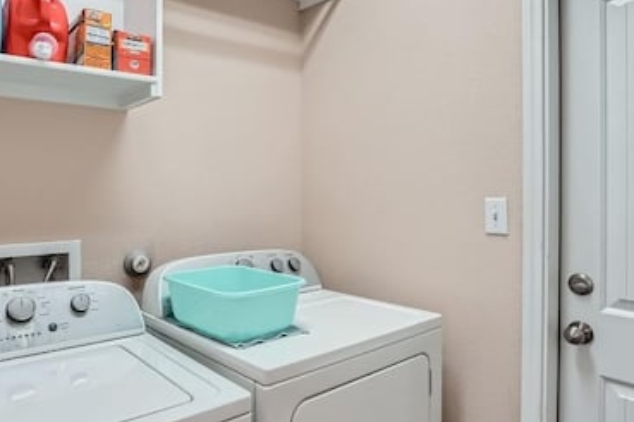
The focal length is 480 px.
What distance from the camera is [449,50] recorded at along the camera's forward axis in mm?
1748

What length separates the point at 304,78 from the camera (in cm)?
227

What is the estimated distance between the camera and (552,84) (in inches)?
61.1

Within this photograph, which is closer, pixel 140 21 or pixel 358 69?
pixel 140 21

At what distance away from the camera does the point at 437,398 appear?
165 cm

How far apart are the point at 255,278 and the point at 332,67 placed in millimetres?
1021

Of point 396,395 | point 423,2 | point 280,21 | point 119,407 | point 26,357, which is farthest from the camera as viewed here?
point 280,21

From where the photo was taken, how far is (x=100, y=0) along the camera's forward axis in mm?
1576

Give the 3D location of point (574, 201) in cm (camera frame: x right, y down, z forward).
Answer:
(77, -3, 158)

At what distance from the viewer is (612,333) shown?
5.03 feet

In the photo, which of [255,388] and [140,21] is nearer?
[255,388]

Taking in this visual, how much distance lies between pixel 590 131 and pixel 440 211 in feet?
1.66

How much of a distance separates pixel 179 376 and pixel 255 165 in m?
1.12

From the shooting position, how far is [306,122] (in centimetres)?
227

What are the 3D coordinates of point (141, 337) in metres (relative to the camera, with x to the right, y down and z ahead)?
(-0.55, 0.40, 1.45)

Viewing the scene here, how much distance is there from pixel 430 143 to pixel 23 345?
148 cm

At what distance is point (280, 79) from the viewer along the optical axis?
7.22 ft

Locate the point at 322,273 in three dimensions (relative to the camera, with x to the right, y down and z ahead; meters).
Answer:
(0.01, 0.28, 2.21)

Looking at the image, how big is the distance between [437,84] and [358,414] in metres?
1.14

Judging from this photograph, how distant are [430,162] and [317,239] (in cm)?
67

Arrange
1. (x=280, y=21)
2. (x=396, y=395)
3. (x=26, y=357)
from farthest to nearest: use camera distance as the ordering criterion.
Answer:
(x=280, y=21)
(x=396, y=395)
(x=26, y=357)

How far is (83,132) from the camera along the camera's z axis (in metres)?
1.57
